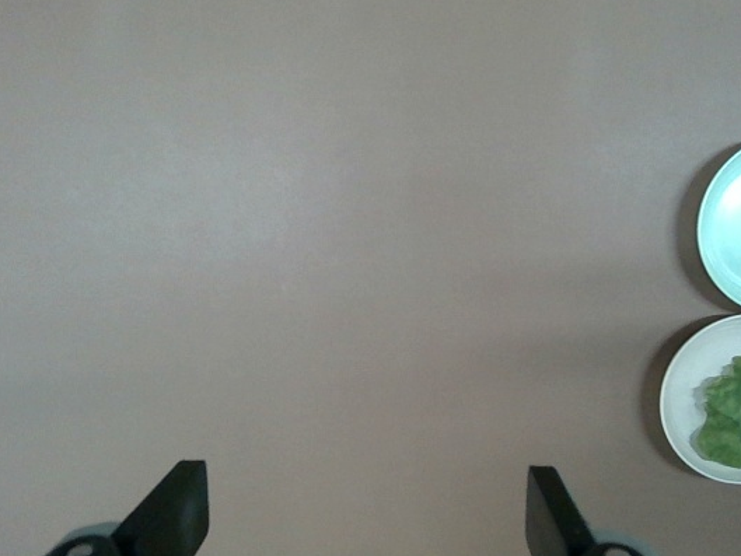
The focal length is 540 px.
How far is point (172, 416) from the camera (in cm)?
63.9
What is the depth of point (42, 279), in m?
0.622
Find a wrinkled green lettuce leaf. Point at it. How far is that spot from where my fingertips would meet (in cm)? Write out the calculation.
Where the fingertips would meet: pixel (368, 492), depth ≈ 16.4 cm
Wrinkled green lettuce leaf: pixel (726, 441), depth ≈ 60.6 cm
Forward = object depth - fingertip depth = 60.6 - 16.4 = 44.2 cm
Right of the fingertips ≈ 37.5 cm
Down from the fingertips ≈ 11.1 cm
Distance = √(forward² + right² + down²) = √(44.2² + 37.5² + 11.1²) = 59.0 cm
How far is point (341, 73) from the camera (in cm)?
59.4
